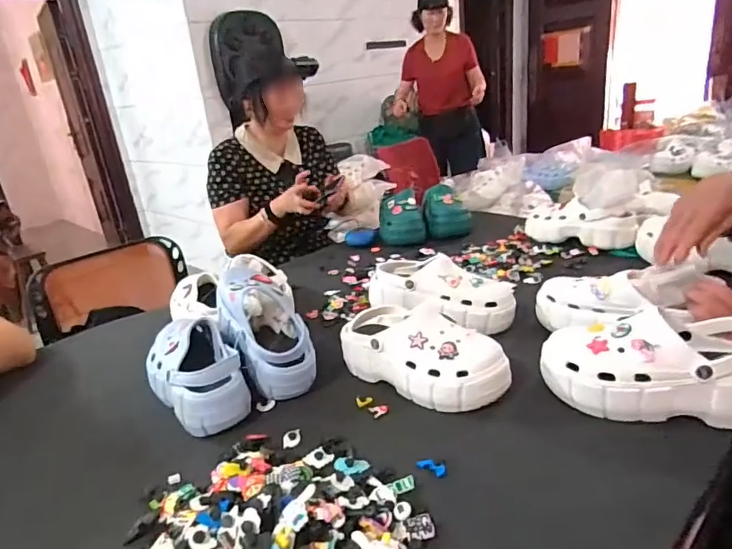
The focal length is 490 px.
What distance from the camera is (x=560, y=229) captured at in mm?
1222

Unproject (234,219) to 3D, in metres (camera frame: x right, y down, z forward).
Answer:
(-0.417, -0.172, 1.551)

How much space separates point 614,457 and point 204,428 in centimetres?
51.0

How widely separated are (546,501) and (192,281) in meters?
0.703

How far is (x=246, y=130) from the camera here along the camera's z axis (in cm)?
160.2

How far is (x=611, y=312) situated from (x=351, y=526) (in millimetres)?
494

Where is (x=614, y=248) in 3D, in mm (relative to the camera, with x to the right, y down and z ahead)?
(559, -59, 1129)

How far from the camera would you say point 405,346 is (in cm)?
67.7

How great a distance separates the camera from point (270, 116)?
5.032 ft

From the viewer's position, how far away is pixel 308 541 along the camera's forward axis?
463mm

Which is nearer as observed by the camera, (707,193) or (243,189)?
(707,193)

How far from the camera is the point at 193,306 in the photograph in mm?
891

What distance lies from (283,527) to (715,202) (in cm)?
67.8

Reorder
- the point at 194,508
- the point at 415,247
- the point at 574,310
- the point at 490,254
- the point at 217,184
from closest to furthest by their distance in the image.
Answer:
the point at 194,508, the point at 574,310, the point at 490,254, the point at 415,247, the point at 217,184

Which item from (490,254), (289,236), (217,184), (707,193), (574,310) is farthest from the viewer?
(289,236)

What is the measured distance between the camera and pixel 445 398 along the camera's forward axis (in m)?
0.639

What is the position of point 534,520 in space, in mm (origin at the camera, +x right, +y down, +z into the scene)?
(197, 289, 586)

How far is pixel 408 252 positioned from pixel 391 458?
29.17 inches

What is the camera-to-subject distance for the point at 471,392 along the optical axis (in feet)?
2.078

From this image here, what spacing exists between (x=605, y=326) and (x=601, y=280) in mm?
125

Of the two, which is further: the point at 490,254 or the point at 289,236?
the point at 289,236

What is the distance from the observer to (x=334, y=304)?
3.279ft

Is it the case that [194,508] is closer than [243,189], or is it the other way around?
[194,508]
